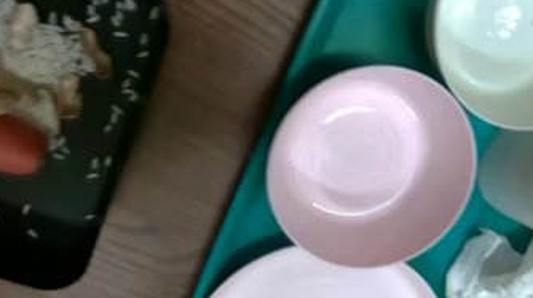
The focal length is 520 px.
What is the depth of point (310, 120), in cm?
31.0
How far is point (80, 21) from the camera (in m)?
0.29
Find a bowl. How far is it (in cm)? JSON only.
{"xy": [371, 166], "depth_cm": 33.6}
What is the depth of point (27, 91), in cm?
29.0
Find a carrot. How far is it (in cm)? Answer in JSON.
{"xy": [5, 145], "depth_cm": 28.3}
